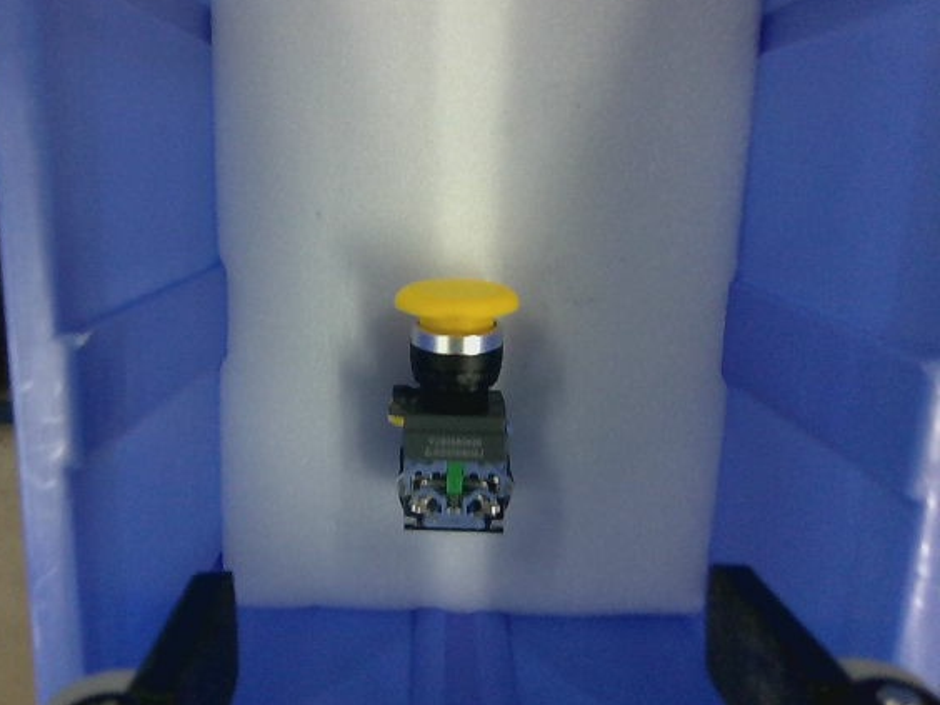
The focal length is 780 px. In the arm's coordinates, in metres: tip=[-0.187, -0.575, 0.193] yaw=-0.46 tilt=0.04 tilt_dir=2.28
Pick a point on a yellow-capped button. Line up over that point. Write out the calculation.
Yellow-capped button: at (452, 307)
Spot straight below the gripper: (459, 480)
Offset right in the image: about -0.002 m
Offset up in the image: about 0.051 m
Image right, in the arm's axes = (cos(yaw), sin(yaw)) = (cos(-0.46), sin(-0.46)) = (0.896, -0.444)
Image up, in the arm's axes = (-sin(yaw), cos(yaw)) = (0.444, 0.896)
Move = offset right * image right + offset up * image up = -0.002 * (0.896, -0.444) + 0.051 * (0.444, 0.896) = (0.021, 0.047) m
Goal = tip + move = (-0.187, -0.575) + (0.021, 0.047) = (-0.166, -0.528) m
Length of the move = sqrt(0.021^2 + 0.047^2) = 0.051 m
Already lined up (within 0.02 m)? 0.051 >= 0.02, so no
